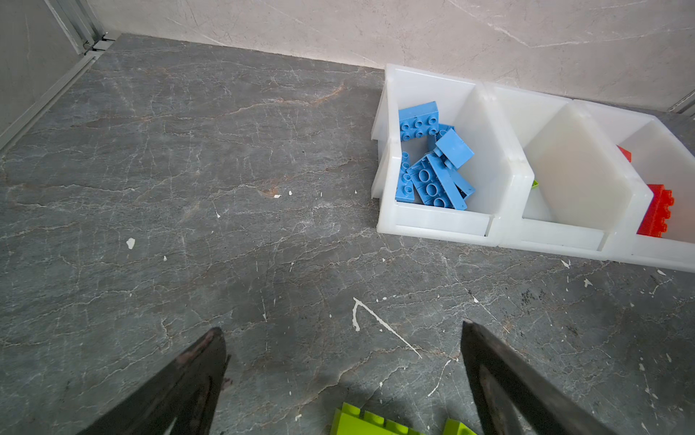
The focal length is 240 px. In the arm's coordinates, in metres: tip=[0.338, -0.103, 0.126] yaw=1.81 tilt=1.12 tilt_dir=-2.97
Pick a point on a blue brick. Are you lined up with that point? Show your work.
Blue brick: pixel (418, 118)
Spot straight below the gripper: (324, 375)
Offset right in the image ≈ 0.098 m
Offset up in the image ≈ 0.237 m
Image right, in the arm's axes = (cos(yaw), sin(yaw)) = (cos(1.81), sin(1.81)) = (-0.237, 0.972)
Image up, in the arm's axes = (-sin(yaw), cos(yaw)) = (-0.972, -0.237)
Move = offset right × image right + offset up × image up = 0.098 × (-0.237, 0.972) + 0.237 × (-0.972, -0.237) = (-0.254, 0.039) m
Target = tip + move = (0.338, -0.103) + (-0.254, 0.039) = (0.084, -0.064) m
Length of the move = √((-0.254)² + 0.039²) = 0.257 m
Lined up (within 0.02 m)? 0.257 ≥ 0.02, so no
